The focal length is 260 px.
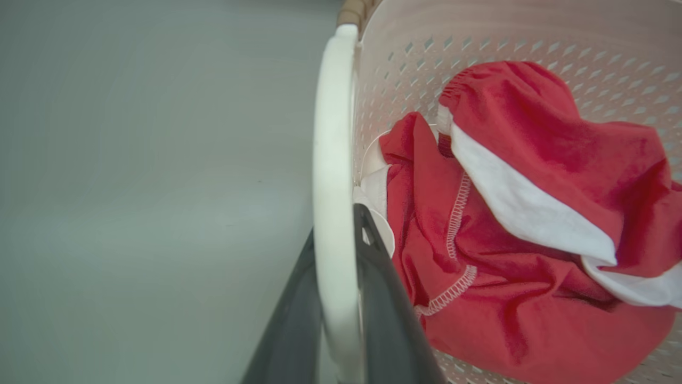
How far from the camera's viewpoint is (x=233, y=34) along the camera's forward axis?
1.189ft

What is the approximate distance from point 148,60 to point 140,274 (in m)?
0.282

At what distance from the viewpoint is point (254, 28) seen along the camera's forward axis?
36.9 cm

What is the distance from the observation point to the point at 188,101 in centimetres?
34.5

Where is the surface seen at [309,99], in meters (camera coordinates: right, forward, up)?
(-0.047, 0.374, 0.152)

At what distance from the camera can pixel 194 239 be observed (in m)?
0.325

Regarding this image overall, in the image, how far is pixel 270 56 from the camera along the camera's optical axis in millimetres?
370

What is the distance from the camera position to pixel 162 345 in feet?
0.830

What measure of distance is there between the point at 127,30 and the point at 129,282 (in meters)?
0.333

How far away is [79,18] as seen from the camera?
0.325m

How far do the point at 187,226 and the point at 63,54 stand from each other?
28.6 centimetres

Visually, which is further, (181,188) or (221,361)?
(181,188)

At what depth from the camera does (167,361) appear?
0.248 m

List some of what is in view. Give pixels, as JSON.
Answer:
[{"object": "laundry basket", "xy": [415, 58]}]

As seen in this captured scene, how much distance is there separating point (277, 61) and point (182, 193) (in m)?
0.226

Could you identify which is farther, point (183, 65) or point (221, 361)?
point (183, 65)

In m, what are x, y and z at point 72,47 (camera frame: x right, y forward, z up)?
(-0.359, 0.321, 0.211)
